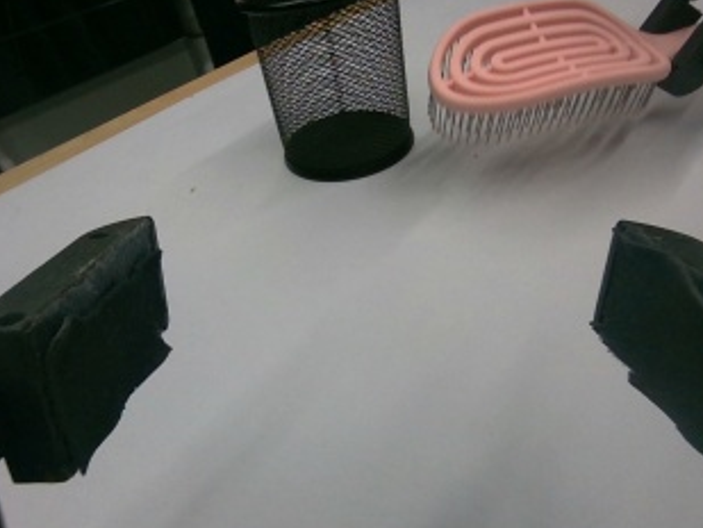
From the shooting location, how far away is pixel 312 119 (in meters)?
0.268

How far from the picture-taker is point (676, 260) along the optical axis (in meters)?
0.076

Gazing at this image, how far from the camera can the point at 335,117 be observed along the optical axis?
266 millimetres

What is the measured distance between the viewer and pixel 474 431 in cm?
15.6

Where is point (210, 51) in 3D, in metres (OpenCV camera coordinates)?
(-0.522, -0.787, 1.802)

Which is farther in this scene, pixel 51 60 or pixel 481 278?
pixel 51 60

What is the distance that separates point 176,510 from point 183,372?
56 mm

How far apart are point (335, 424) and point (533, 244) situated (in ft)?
0.390

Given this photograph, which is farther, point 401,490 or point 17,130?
point 17,130

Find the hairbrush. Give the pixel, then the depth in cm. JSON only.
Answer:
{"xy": [547, 51], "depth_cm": 25.8}

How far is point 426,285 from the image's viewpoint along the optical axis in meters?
0.210

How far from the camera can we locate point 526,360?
0.174 meters

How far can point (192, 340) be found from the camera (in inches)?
8.20

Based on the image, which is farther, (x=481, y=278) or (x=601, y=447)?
(x=481, y=278)

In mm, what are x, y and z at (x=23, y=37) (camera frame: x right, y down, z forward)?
(-974, -674, 1432)

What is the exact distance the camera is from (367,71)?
0.253m

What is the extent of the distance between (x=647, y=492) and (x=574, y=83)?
189mm

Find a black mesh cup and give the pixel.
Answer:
[337,85]

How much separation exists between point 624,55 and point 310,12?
0.534 ft
